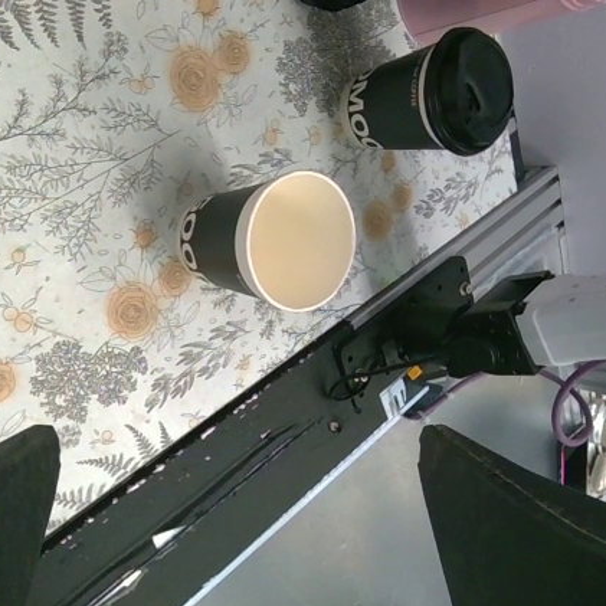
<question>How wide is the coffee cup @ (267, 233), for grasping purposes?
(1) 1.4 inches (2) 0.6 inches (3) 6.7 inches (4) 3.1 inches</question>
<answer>4</answer>
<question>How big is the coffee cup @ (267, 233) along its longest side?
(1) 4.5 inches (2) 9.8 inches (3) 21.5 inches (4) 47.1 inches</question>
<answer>1</answer>
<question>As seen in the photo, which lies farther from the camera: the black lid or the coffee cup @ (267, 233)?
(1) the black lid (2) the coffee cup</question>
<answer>1</answer>
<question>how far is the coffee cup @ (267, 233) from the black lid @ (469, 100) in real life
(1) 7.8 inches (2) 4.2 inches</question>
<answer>1</answer>
